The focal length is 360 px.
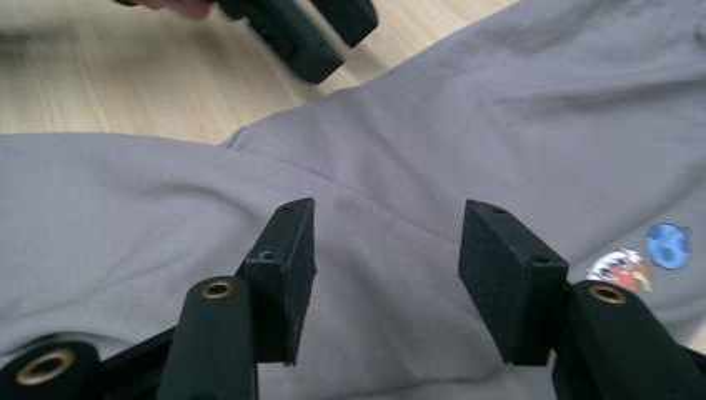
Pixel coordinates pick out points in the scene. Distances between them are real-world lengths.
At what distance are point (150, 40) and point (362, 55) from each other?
0.482 feet

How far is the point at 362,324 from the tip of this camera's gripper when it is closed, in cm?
6.3

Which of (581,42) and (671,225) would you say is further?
(581,42)

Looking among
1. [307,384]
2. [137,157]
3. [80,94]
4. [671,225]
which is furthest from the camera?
[80,94]

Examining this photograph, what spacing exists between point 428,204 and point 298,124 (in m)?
0.087

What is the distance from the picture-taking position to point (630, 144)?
0.637 feet

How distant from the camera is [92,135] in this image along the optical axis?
209 mm

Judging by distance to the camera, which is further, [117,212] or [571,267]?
[117,212]

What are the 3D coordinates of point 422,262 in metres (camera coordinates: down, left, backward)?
(0.028, -0.033, -0.168)

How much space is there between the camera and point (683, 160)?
0.188m

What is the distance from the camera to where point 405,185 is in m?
0.187

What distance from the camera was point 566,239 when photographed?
0.170 m

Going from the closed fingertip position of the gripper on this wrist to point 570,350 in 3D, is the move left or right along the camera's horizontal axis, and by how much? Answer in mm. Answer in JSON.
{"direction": "right", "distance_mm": 32}

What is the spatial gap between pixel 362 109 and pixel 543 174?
0.344ft

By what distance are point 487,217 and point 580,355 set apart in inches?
1.42

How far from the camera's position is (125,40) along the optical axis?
0.813 ft

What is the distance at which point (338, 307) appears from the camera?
160 mm

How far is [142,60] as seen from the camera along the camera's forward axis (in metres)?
0.238

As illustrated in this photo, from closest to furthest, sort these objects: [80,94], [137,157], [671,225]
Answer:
[671,225] → [137,157] → [80,94]

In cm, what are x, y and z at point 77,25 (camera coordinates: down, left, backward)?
(-12.6, 19.6, -25.7)

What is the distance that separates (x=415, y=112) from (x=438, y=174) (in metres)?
0.043

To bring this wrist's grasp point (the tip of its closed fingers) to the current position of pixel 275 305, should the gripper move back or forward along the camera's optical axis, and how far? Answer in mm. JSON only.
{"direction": "back", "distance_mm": 39}

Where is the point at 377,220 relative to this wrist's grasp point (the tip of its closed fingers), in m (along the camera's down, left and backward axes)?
(0.001, -0.004, -0.066)

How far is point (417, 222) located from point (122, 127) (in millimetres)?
179

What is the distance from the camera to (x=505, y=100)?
0.211 meters

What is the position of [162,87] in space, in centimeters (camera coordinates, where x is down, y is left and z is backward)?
(-7.2, 11.9, -22.6)

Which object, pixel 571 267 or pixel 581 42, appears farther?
pixel 581 42
